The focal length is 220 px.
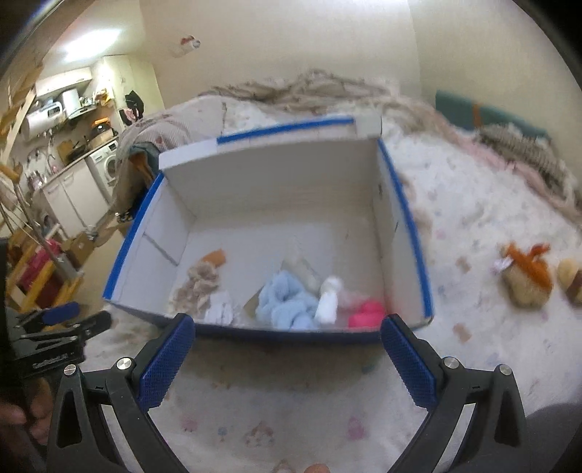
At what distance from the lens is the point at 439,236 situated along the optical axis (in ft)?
1.034

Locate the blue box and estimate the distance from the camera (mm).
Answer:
(407, 233), 176 mm

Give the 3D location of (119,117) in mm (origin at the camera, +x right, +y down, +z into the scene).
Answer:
(-2363, -1883, 2002)

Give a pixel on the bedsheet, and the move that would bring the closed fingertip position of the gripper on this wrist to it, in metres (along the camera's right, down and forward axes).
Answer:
[473, 328], offset (0.231, 0.059, 0.070)

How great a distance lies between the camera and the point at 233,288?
30.6cm

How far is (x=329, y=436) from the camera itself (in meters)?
0.162

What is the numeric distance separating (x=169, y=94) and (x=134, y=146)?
4.584ft

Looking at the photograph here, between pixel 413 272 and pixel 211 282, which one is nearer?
pixel 413 272

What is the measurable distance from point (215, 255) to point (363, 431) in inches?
12.13

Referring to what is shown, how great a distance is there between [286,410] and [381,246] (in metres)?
0.237

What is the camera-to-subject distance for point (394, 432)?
0.488 feet

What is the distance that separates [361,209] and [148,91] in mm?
4080

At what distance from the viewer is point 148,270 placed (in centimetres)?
28.1

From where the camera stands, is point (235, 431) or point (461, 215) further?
point (461, 215)

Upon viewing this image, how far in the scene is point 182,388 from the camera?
216mm

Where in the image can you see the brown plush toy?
(527, 280)

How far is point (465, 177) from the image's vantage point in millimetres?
462

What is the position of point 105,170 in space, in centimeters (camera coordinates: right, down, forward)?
(-230.8, -103.3, 195.0)

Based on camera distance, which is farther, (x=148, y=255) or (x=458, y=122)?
(x=458, y=122)

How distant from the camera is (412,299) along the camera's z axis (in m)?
0.166
